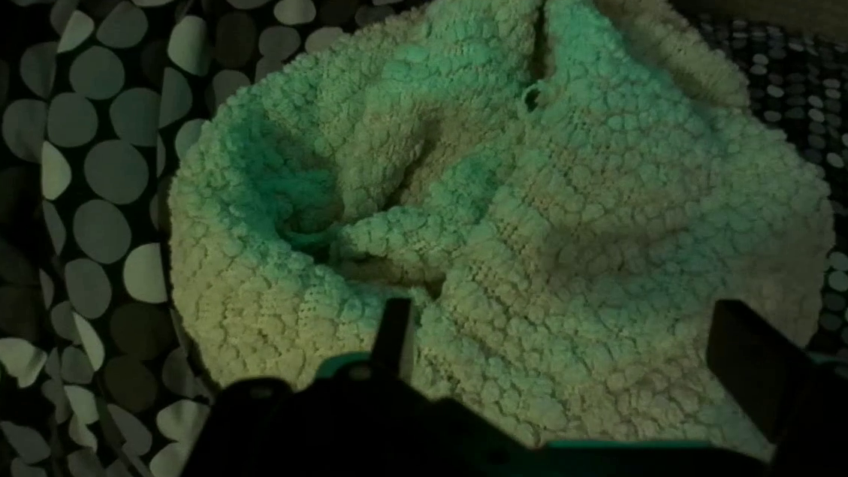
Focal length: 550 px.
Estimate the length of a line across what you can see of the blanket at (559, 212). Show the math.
Real size ≈ 34.5 cm
Edges: (171, 191), (833, 227)
Size in pixels = sqrt((833 - 171)^2 + (227 - 191)^2) = 663 px
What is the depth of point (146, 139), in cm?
41.6
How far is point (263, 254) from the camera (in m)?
0.26
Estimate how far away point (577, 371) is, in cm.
22.1
